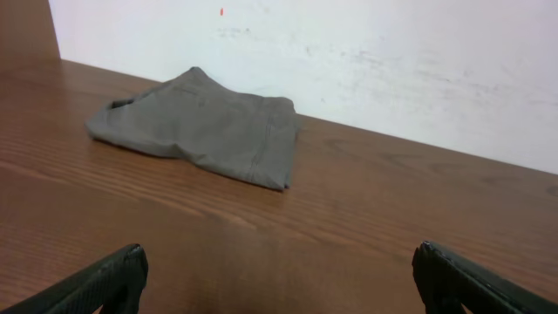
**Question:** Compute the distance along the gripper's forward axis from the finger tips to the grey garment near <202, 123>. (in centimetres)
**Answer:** Around 31.9 centimeters forward.

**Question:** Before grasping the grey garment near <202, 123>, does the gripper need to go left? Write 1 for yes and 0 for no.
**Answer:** 1

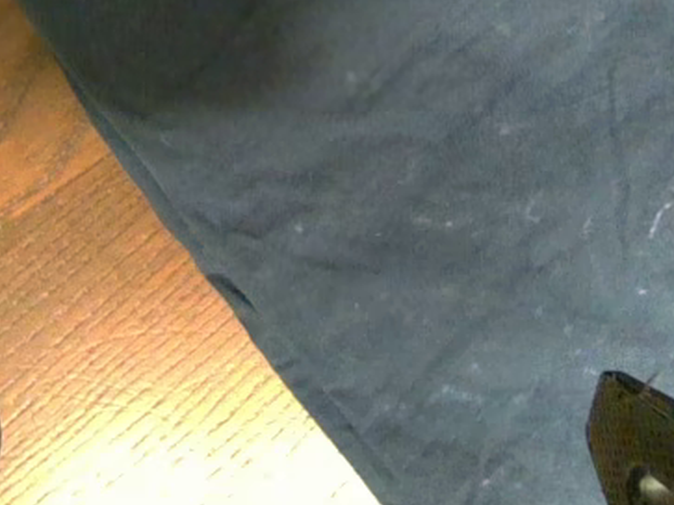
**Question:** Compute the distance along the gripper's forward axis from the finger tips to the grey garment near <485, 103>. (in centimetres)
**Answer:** Around 13.5 centimeters forward.

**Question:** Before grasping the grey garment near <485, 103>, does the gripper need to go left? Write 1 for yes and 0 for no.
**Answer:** 0

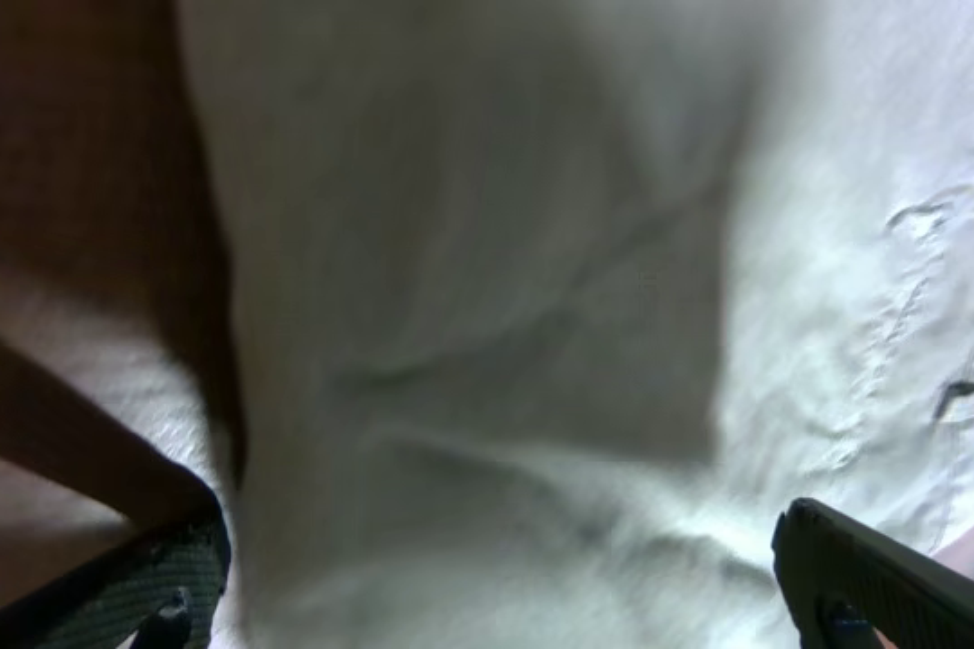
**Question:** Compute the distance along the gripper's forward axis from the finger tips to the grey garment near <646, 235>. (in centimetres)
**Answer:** Around 5.0 centimeters forward.

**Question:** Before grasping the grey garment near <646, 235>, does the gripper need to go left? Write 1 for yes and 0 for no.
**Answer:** 0

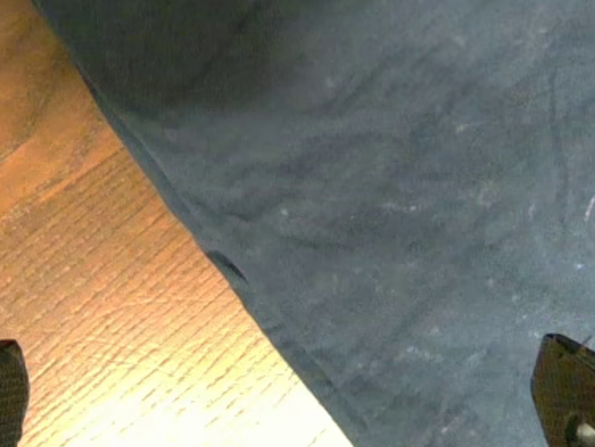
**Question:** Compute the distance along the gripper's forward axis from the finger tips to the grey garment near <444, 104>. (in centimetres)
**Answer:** Around 13.5 centimeters forward.

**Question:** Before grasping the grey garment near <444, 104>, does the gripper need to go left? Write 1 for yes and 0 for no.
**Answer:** 0

